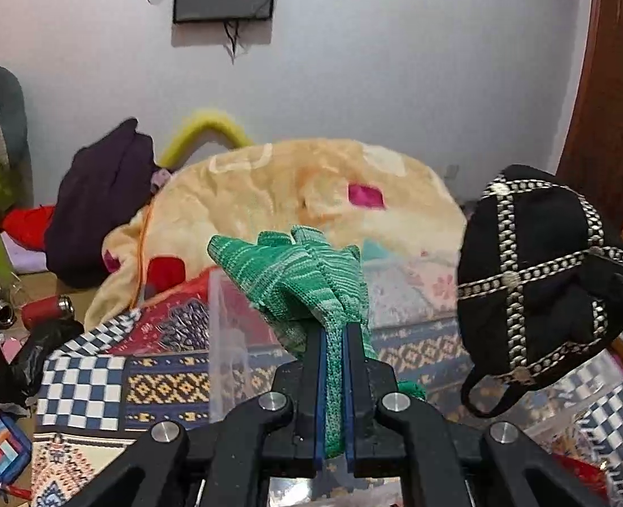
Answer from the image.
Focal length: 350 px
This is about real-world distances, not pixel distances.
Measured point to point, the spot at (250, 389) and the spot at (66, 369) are 6.6 inches apart.
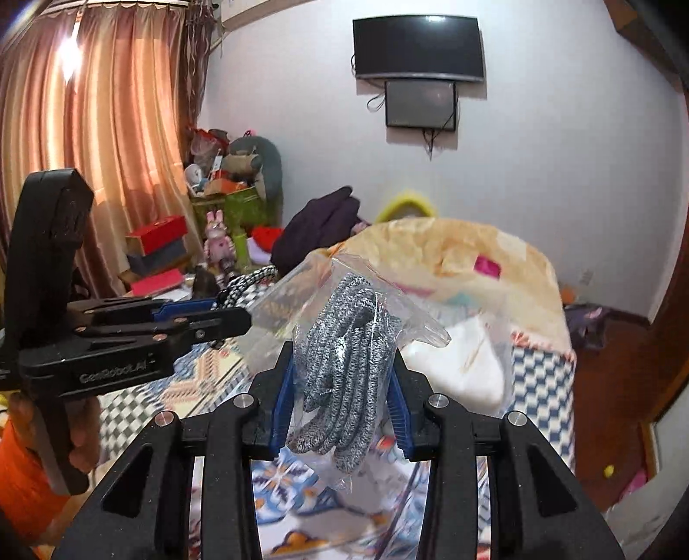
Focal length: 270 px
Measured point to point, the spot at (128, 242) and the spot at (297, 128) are 50.3 inches apart.
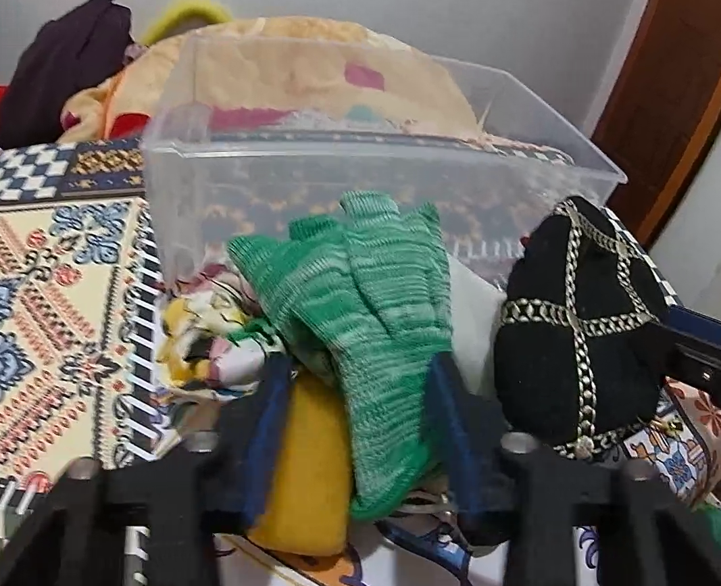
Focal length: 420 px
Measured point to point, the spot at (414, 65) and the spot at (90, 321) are 11.0 inches apart.
